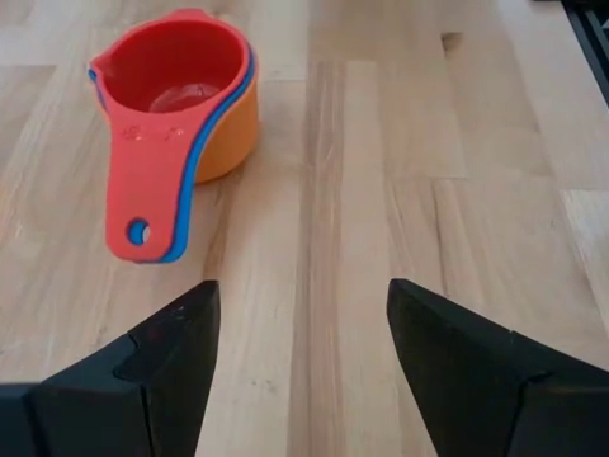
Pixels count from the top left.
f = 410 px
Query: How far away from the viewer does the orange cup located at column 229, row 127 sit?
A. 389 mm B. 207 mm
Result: B
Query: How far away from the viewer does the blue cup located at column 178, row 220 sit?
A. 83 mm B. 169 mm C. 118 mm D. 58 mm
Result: B
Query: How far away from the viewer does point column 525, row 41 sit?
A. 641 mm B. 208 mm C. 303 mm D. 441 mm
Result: C
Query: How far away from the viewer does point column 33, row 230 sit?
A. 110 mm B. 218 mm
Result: B
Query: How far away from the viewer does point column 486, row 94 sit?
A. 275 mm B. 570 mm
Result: A
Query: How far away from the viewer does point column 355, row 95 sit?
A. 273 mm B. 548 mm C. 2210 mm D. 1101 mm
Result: A
